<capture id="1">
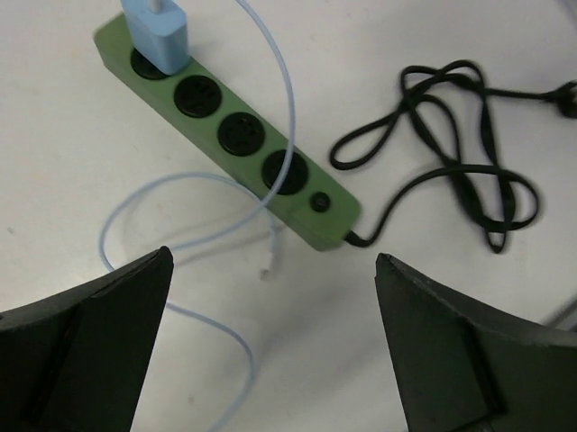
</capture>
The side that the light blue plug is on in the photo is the left.
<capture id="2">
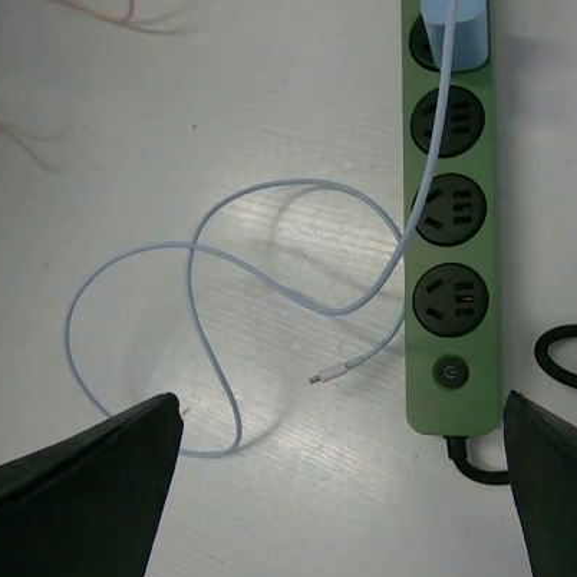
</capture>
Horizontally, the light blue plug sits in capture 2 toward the right.
